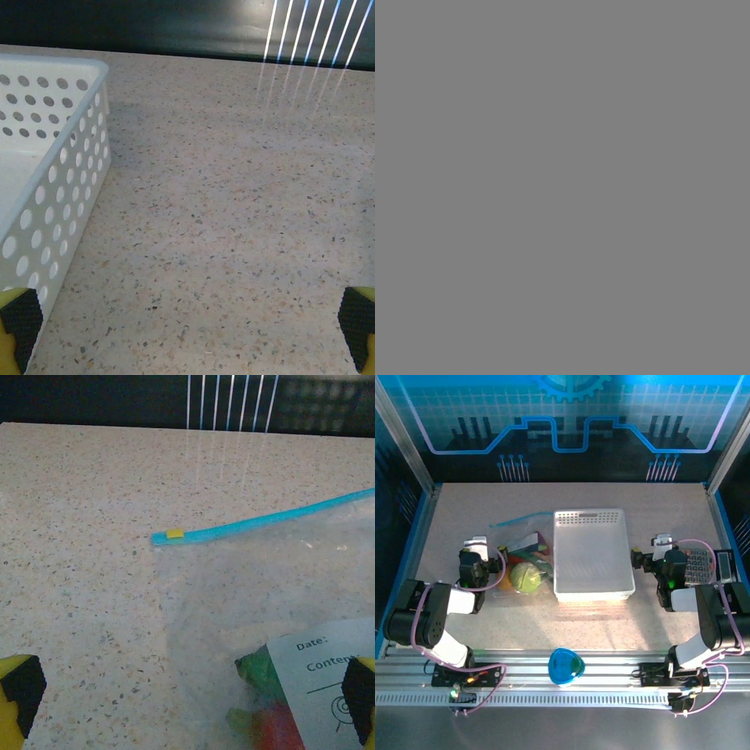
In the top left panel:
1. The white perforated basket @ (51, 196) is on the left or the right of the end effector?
Left.
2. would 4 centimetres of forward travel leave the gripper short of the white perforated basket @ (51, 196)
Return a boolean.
True
